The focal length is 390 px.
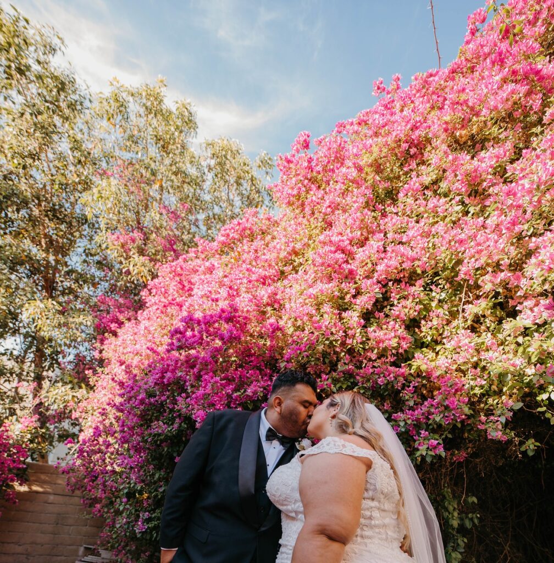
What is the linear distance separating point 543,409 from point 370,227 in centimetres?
202

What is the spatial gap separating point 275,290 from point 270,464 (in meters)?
1.98

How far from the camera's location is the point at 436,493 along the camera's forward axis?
2.87 meters

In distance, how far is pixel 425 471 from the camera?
2873 mm

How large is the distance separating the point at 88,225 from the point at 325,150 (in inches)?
264

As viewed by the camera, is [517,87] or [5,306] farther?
[5,306]

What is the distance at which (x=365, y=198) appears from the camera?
3.96 meters

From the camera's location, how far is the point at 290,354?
311cm

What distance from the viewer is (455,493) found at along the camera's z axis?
2930mm

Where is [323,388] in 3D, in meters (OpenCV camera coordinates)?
(0.37, 0.84, 3.02)

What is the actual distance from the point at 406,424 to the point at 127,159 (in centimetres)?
835

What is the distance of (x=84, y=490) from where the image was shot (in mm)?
6000

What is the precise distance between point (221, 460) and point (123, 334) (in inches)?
199

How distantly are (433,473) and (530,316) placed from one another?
4.38 ft

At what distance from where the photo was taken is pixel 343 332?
10.3 ft

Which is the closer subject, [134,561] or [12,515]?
[134,561]

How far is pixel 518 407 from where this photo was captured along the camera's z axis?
238cm

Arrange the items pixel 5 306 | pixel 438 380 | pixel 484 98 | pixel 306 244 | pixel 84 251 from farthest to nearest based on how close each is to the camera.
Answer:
pixel 84 251
pixel 5 306
pixel 306 244
pixel 484 98
pixel 438 380

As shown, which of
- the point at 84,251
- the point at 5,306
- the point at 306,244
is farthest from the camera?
the point at 84,251

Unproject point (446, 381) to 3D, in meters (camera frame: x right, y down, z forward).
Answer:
(1.15, 0.68, 2.65)

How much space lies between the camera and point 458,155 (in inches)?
133

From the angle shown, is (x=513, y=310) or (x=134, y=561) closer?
(x=513, y=310)

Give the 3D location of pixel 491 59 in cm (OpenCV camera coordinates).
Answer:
(200, -207, 361)
